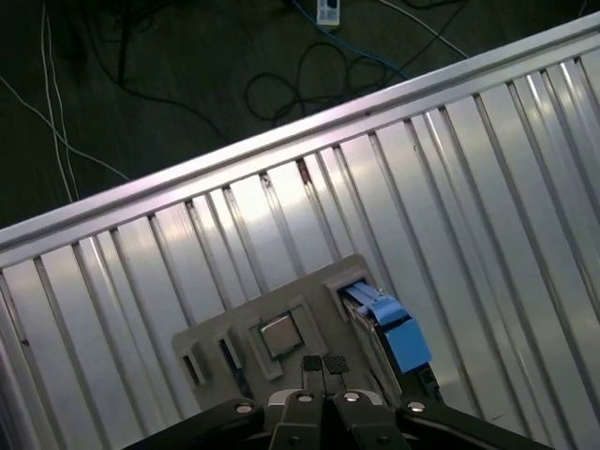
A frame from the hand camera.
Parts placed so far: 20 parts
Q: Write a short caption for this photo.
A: A robot gripper hovers over a tray of computer parts on a ridged metal table.
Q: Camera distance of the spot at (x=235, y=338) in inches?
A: 14.2 inches
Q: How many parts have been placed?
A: 20 parts have been placed so far.
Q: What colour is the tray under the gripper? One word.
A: Grey
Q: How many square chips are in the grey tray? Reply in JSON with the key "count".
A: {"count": 1}
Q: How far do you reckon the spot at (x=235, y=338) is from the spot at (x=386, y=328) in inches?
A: 7.3 inches
